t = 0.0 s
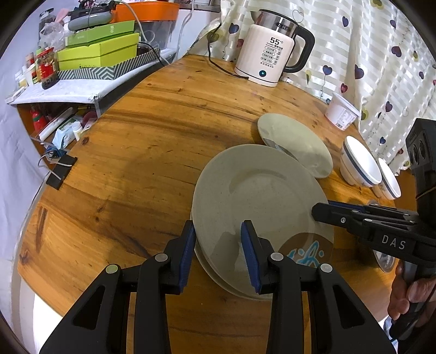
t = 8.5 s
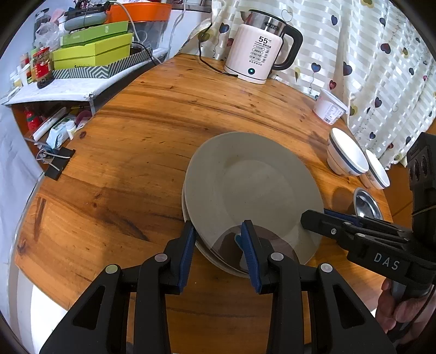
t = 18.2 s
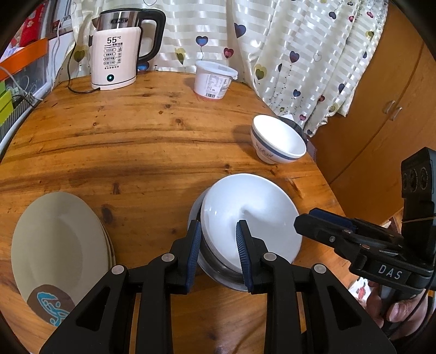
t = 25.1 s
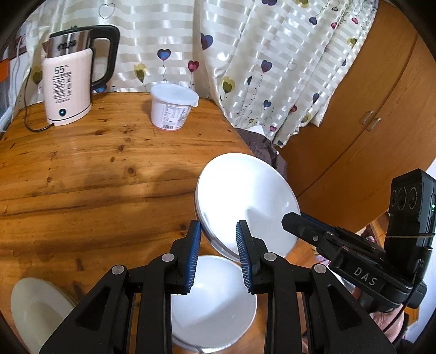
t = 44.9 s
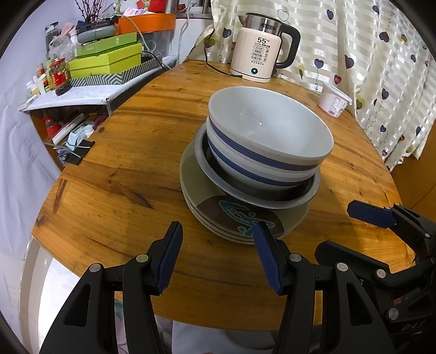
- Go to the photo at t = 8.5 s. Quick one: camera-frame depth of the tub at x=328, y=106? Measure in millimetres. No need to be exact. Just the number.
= 391
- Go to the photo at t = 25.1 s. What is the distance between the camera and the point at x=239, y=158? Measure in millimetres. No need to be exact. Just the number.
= 168
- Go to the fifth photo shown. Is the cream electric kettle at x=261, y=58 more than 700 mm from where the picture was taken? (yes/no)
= No.
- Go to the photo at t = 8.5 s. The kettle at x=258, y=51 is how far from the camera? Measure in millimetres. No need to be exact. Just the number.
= 353
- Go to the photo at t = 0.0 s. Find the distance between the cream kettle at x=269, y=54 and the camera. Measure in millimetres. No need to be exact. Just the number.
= 338
